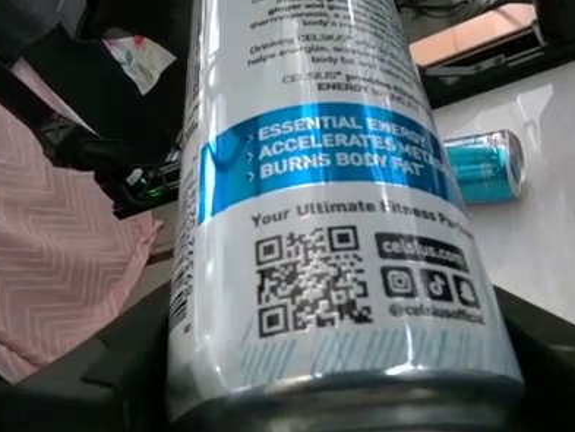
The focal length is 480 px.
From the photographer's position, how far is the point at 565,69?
457mm

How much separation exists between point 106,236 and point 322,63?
91.64 inches

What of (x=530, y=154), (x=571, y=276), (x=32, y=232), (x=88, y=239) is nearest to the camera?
(x=571, y=276)

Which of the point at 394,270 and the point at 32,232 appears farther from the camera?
the point at 32,232

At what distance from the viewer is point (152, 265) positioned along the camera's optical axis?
239.1 cm

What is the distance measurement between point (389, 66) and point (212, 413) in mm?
71

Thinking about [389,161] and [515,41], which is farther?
[515,41]

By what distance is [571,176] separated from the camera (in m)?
0.362

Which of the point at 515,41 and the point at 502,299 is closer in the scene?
the point at 502,299

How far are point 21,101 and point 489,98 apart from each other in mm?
547

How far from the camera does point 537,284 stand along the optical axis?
31.2 cm

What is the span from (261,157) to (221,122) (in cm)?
1.3

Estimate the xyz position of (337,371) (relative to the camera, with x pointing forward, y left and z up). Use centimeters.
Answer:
(6.0, -0.6, -2.0)

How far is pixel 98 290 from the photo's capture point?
212.0 centimetres

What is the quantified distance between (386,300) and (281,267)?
0.016m

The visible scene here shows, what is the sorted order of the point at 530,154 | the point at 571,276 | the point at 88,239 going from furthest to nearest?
1. the point at 88,239
2. the point at 530,154
3. the point at 571,276

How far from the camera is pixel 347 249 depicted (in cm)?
6.9

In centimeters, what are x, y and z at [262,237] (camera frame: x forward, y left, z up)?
(7.2, 0.4, -0.3)

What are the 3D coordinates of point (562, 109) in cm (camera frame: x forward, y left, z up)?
(41.9, -24.6, 9.5)

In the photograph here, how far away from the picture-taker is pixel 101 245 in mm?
2205

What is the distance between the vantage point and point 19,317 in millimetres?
1736

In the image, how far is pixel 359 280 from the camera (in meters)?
0.067

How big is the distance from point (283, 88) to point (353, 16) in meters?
0.026
